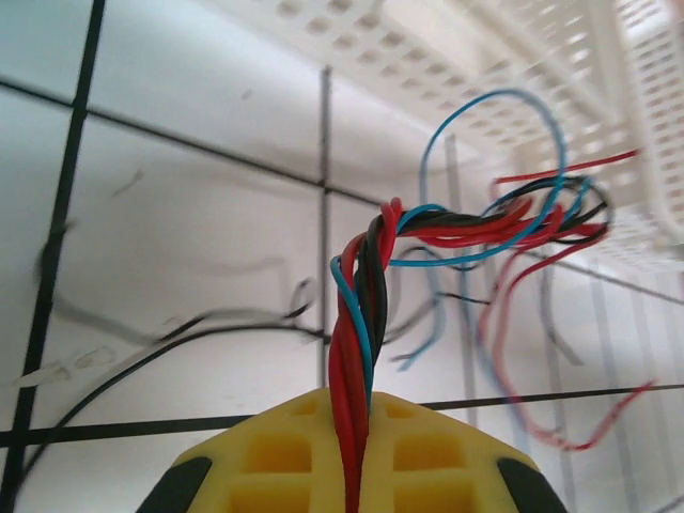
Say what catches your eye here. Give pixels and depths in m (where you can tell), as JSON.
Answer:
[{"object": "white basket", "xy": [502, 43], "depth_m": 0.176}, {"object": "cables", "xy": [366, 289]}]

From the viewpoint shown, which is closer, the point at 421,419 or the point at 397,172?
the point at 421,419

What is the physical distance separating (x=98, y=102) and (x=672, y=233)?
322 mm

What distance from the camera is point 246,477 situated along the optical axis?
0.197 feet

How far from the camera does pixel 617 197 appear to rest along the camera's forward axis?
0.852 ft

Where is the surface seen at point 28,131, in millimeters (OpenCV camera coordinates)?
(-94, -38, 127)

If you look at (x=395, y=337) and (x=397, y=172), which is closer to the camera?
(x=395, y=337)

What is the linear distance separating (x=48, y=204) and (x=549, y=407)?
298mm

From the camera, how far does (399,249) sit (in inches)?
8.64

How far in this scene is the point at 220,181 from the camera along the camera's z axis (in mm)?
164

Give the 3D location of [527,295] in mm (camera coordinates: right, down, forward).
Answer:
(130, 25, 292)

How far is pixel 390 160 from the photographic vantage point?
0.756 ft

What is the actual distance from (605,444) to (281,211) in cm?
31.2

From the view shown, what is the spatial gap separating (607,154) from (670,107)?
0.243m

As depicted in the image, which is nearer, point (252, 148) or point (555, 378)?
point (252, 148)

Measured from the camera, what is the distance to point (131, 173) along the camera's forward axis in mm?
144

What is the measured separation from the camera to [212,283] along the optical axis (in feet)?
0.502

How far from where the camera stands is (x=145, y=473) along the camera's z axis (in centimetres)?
12.7
